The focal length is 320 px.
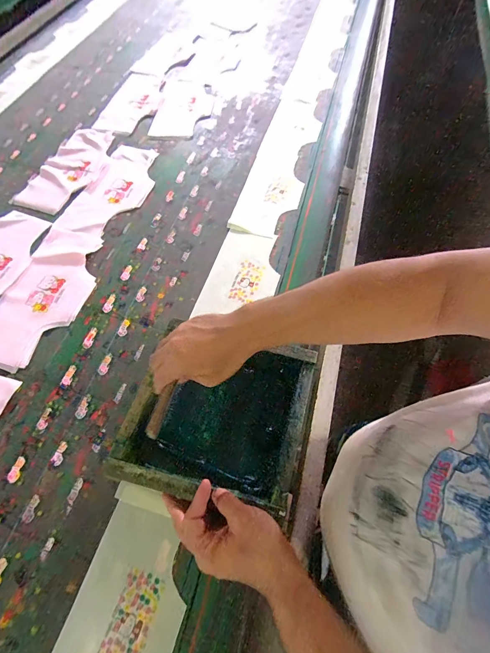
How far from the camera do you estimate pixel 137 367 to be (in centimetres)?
56.2

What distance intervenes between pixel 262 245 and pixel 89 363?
16.11 inches

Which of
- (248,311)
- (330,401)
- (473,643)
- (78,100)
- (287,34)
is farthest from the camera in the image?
(287,34)

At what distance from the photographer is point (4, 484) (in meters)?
0.478

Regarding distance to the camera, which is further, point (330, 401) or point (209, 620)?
point (330, 401)

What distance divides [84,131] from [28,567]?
981 millimetres

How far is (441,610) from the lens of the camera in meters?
0.242

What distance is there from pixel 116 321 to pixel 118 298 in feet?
0.174

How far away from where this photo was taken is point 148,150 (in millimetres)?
845

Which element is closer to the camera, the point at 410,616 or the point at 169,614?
the point at 410,616

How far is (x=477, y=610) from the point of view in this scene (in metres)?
0.221

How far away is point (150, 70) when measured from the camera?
3.458 feet

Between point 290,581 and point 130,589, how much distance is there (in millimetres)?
218

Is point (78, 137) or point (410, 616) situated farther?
point (78, 137)

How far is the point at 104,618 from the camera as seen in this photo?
407 millimetres

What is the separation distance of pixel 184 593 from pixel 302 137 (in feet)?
3.283

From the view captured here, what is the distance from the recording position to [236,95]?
0.979 m

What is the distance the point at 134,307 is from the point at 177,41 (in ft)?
3.792

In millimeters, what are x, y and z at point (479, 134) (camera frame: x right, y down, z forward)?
(780, -638, 1075)

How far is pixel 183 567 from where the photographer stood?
42.4cm

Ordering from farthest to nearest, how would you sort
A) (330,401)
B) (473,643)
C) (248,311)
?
(330,401), (248,311), (473,643)

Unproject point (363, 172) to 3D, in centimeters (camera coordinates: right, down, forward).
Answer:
(30.1, -39.1, 82.1)

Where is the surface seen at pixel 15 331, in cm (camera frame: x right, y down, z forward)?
(-42.1, 1.0, 59.3)
